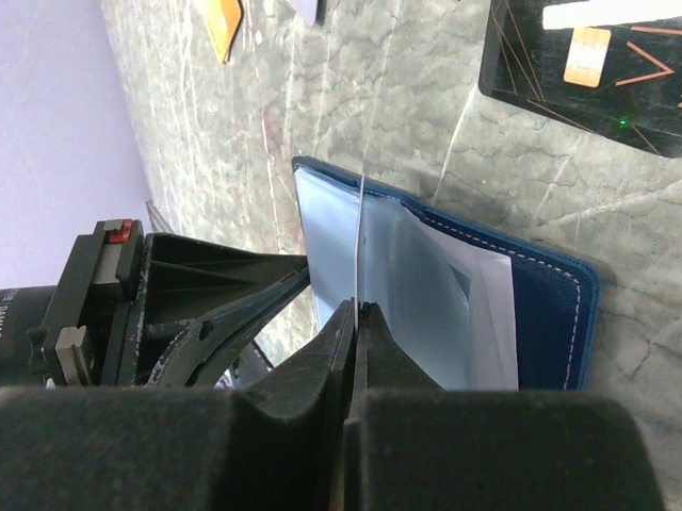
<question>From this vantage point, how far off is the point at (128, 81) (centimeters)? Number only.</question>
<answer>60.1</answer>
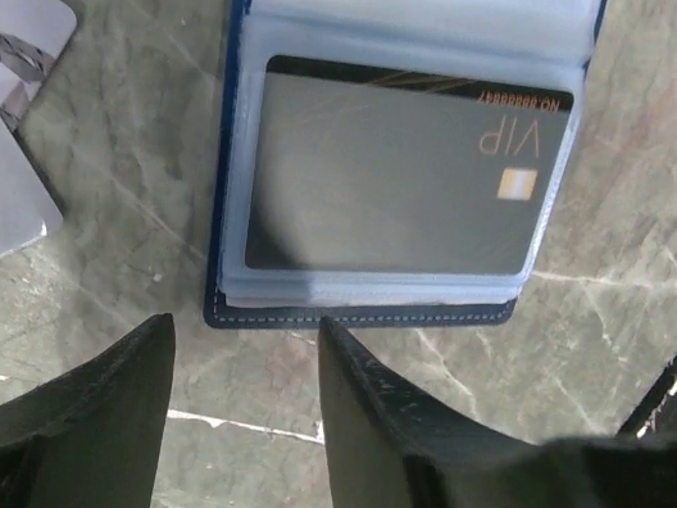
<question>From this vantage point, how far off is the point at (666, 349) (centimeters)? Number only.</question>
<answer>23.6</answer>
